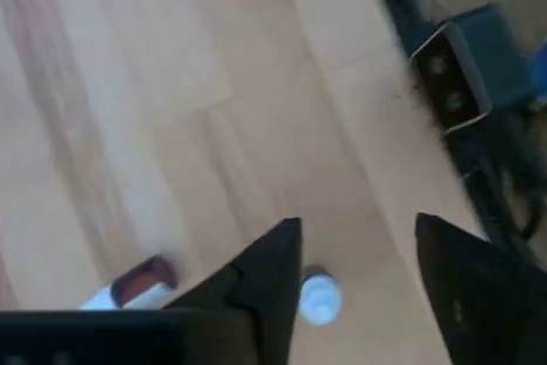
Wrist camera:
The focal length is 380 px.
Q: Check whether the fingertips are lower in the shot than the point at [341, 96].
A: yes
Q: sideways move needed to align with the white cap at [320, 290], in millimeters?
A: left 11
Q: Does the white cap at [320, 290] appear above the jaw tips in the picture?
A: no
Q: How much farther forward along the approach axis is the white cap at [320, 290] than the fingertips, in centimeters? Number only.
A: 2.6
